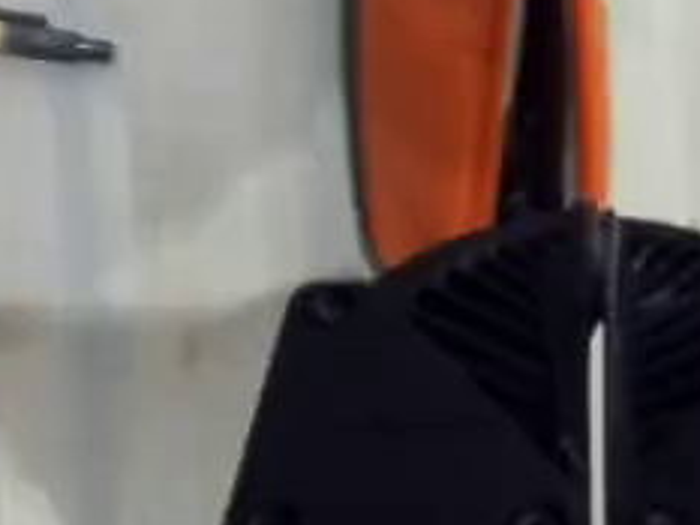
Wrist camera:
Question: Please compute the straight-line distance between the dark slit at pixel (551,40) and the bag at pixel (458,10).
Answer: 1.3 inches.

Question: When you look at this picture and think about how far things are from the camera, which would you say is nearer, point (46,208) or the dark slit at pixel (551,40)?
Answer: The dark slit at pixel (551,40).

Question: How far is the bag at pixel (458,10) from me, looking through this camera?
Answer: 14.1 inches.

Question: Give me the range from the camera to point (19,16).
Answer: 15.6 inches.

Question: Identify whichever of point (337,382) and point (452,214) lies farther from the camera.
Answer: Point (452,214).

